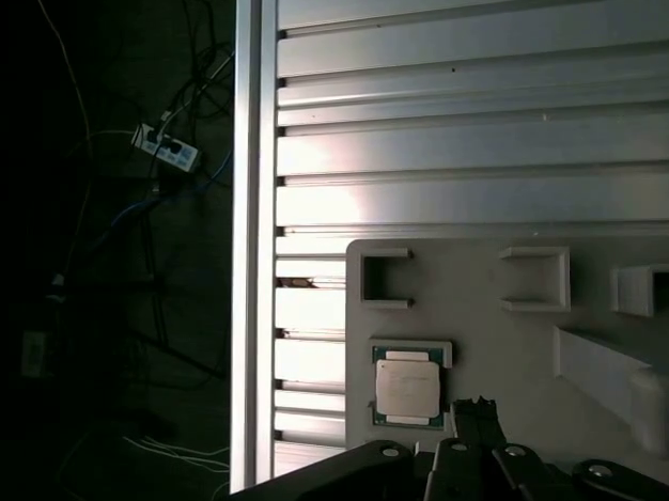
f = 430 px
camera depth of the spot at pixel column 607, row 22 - 0.275 m
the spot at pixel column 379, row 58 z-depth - 0.313 m
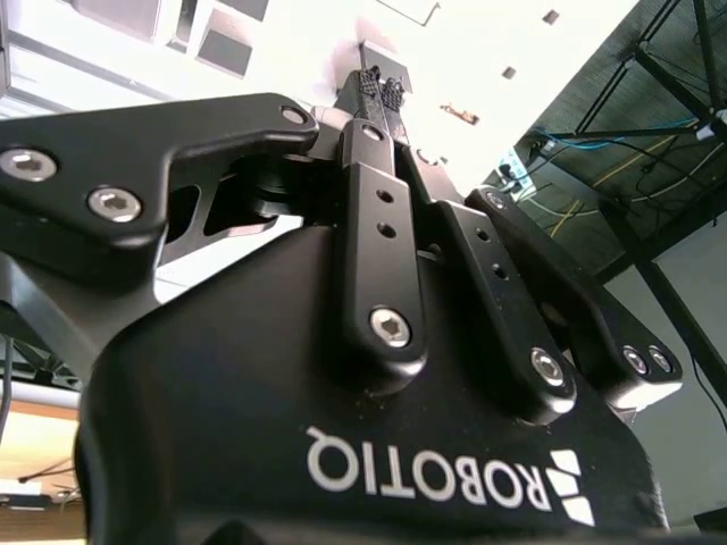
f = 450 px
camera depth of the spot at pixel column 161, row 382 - 0.058 m
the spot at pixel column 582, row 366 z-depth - 0.098 m
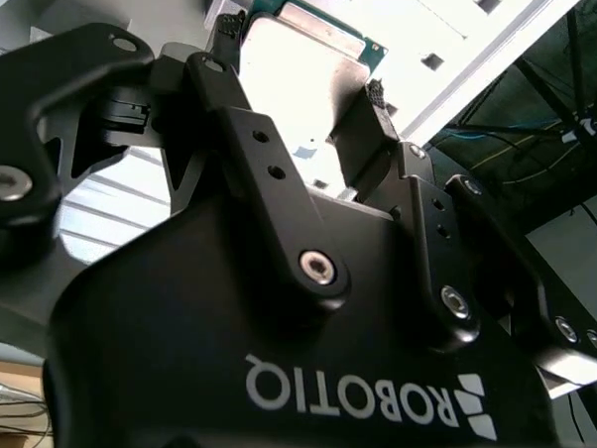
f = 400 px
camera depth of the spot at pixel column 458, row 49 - 0.224 m
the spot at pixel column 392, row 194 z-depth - 0.118 m
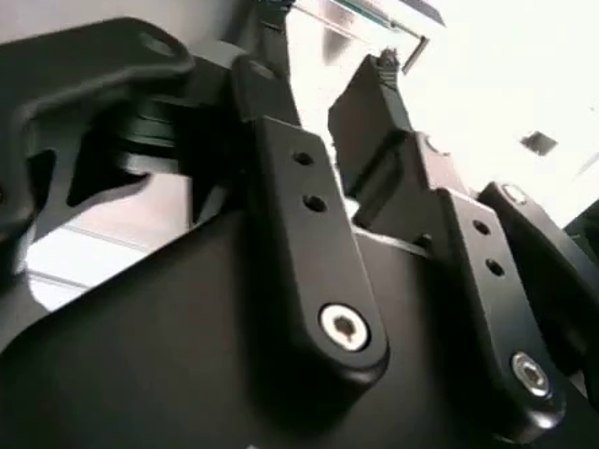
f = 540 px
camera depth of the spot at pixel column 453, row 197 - 0.106 m
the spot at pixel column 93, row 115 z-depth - 0.096 m
